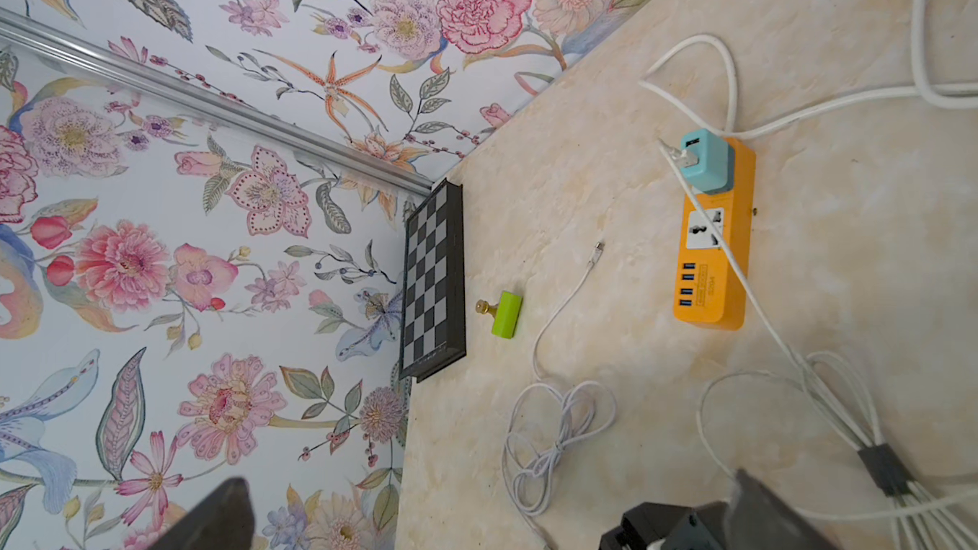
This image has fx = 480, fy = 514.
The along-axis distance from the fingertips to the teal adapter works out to 0.319 m.
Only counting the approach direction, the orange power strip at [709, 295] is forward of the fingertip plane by 0.285 m.
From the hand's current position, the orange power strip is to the right.
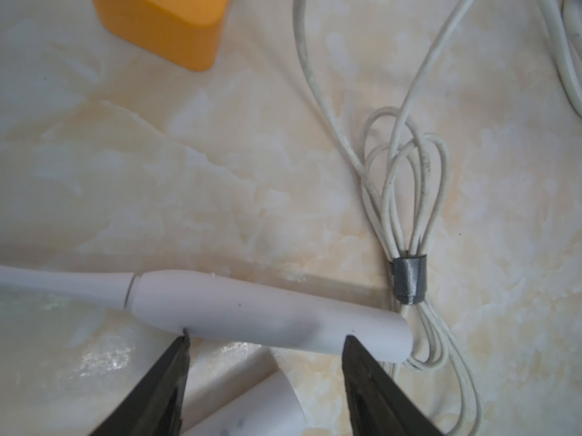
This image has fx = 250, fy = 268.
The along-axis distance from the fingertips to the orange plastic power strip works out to 0.042 m.
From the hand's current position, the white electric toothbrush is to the left.
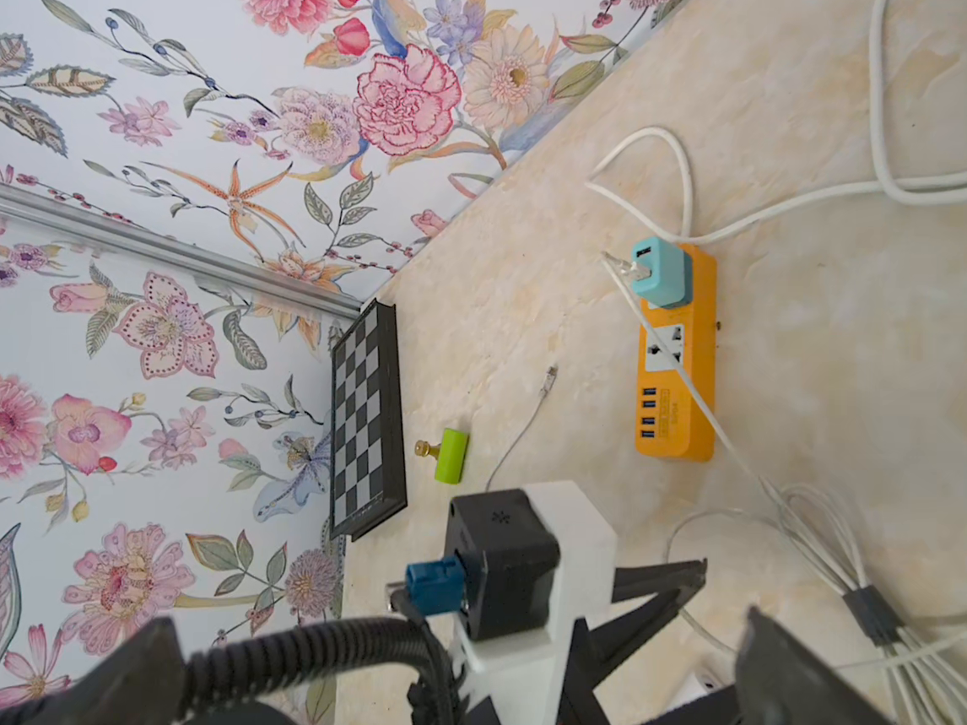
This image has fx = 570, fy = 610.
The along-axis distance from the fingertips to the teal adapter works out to 0.328 m.
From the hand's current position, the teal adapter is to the right.
